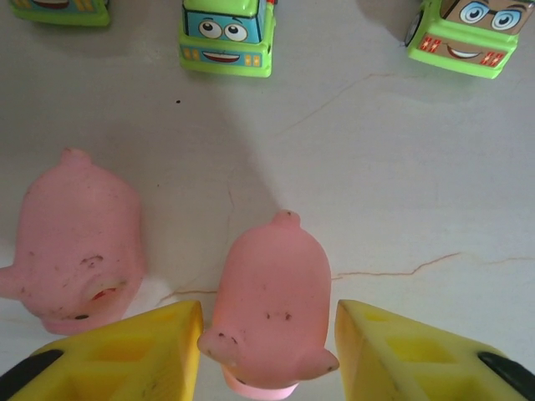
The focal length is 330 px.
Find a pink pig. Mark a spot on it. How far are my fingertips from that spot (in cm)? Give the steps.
Where the fingertips would meet: at (270, 317), depth ≈ 9.4 cm
Pink pig: at (272, 305), depth ≈ 7.9 cm
Ahead = object depth − fingertip depth = 7.9 − 9.4 = -1.5 cm
Right of the fingertips ≈ 0.0 cm
Down from the fingertips ≈ -0.8 cm
Total distance = √(ahead² + right² + down²) = √((-1.5)² + 0.0² + (-0.8)²) = 1.7 cm
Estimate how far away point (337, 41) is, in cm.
11.4
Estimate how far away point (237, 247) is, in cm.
8.7
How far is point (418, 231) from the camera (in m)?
0.106
